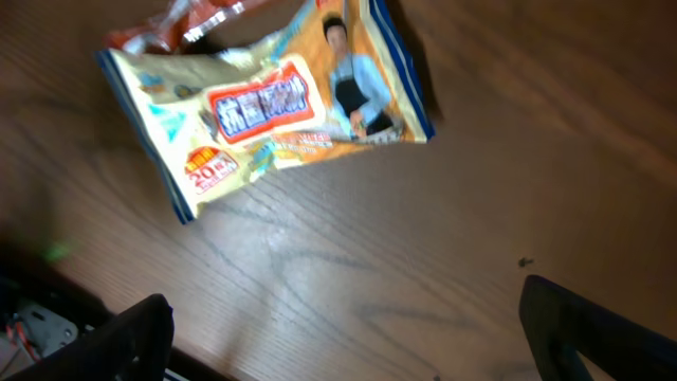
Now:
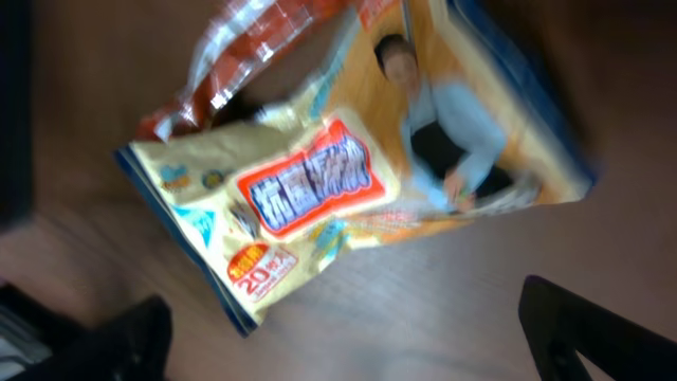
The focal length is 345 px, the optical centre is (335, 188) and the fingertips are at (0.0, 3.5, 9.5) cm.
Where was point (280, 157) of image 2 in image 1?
[243, 83]
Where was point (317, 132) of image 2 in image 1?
[273, 71]
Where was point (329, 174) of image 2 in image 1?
[276, 101]
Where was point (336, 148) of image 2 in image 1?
[283, 85]
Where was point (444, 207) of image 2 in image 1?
[349, 132]
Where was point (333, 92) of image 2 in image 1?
[290, 45]
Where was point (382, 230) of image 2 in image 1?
[305, 150]
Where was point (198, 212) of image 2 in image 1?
[171, 112]
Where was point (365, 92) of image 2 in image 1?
[312, 49]
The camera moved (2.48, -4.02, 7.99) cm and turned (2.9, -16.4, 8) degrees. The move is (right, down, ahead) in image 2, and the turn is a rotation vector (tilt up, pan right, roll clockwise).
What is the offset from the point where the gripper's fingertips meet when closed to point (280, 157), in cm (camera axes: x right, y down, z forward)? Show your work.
Same point in image 1: (243, 83)
Lens distortion: small
Corrected for the turn = (243, 83) rotated by (-2.9, 16.4, -8) degrees = (332, 112)
Shift in x = 332 - 280 = 52 px
Pixels from centre = 332 - 335 = -3 px
Depth = (focal length * move right - pixels from centre * move ahead) / shift = (345 * 2.48 - (-3) * 7.99) / 52 = (855.6 - (-23.97)) / 52 = 879.57 / 52 = 16.9 cm
Right of the camera = (x - centre x) * depth / focal length = (280 - 335) * 16.9 / 345 = -2.7 cm
Down from the camera = (y - centre y) * depth / focal length = (157 - 188) * 16.9 / 345 = -1.5 cm
From the fingertips = (right, down, depth) - fingertips = (-2.7, -1.5, 16.9) - (0.0, 3.5, 9.5) = (-2.7, -5.0, 7.4) cm
Would closing now pinch that exact spot? no
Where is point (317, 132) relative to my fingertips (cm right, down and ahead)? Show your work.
Same point in image 1: (273, 71)
Lens distortion: small
Corrected for the turn = (273, 71) rotated by (-2.9, 16.4, -8) degrees = (358, 95)
Shift in x = 358 - 317 = 41 px
Pixels from centre = 358 - 335 = 23 px
Depth = (focal length * move right - pixels from centre * move ahead) / shift = (345 * 2.48 - 23 * 7.99) / 41 = (855.6 - 183.77) / 41 = 671.83 / 41 = 16.4 cm
Right of the camera = (x - centre x) * depth / focal length = (317 - 335) * 16.4 / 345 = -0.9 cm
Down from the camera = (y - centre y) * depth / focal length = (132 - 188) * 16.4 / 345 = -2.7 cm
From the fingertips = (right, down, depth) - fingertips = (-0.9, -2.7, 16.4) - (0.0, 3.5, 9.5) = (-0.9, -6.2, 6.9) cm
Would closing now pinch that exact spot? no
